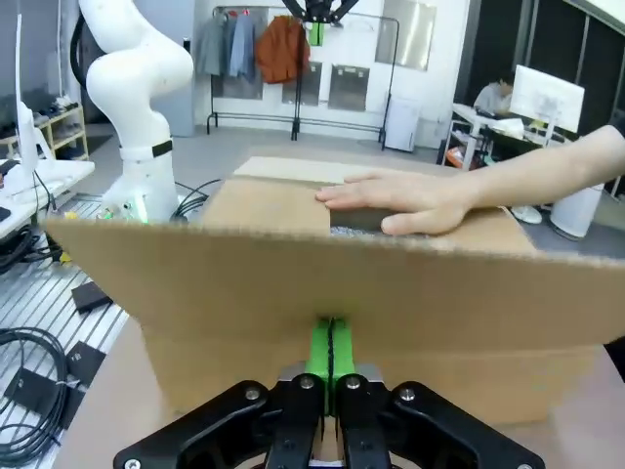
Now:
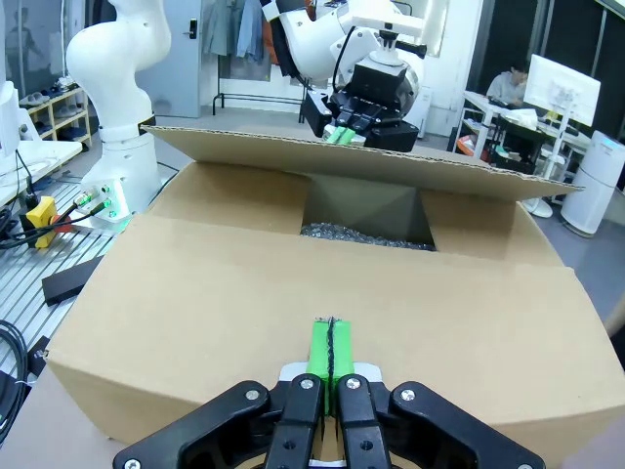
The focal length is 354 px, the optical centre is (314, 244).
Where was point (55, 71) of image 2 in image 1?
[52, 91]
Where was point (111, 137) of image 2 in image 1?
[130, 157]
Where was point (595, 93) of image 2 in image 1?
[579, 100]
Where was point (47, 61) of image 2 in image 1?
[43, 80]
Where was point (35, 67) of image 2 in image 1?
[30, 87]
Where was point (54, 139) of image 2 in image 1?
[52, 159]
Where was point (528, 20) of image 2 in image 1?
[513, 30]
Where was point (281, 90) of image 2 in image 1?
[273, 108]
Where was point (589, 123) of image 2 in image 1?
[574, 129]
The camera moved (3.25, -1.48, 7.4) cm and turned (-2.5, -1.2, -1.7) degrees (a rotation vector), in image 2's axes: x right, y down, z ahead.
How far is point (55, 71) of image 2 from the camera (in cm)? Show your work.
Same point in image 1: (52, 91)
Lens distortion: too large to triangulate
Estimated depth ~ 222.9 cm
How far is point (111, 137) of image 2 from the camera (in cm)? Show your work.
Same point in image 1: (130, 157)
Lens distortion: too large to triangulate
Estimated depth ~ 56.1 cm
